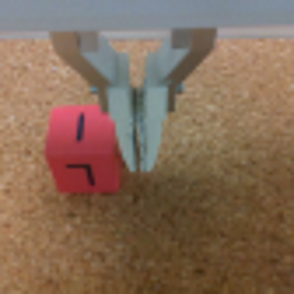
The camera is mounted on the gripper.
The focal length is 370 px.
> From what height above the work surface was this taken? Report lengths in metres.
It's 0.177 m up.
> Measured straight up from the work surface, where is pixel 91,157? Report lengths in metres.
Its height is 0.031 m.
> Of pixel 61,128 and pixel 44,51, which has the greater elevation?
Pixel 61,128 is higher.
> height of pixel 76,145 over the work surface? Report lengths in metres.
Its height is 0.035 m.
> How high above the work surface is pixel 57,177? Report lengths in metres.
Its height is 0.016 m.
